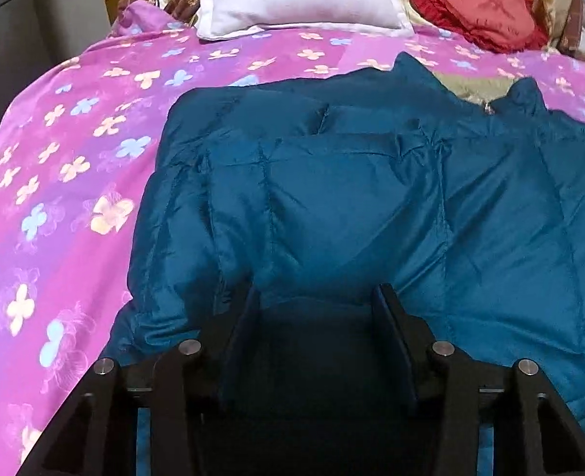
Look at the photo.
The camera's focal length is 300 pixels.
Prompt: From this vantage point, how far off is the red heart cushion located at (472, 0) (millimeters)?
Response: 486 mm.

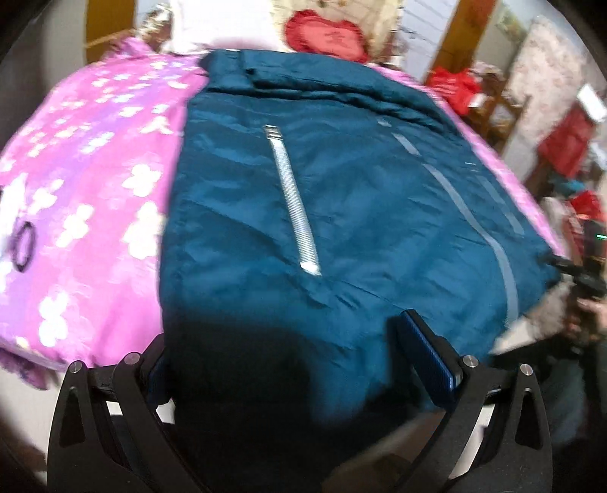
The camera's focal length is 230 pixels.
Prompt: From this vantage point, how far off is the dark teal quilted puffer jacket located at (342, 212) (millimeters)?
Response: 157 mm.

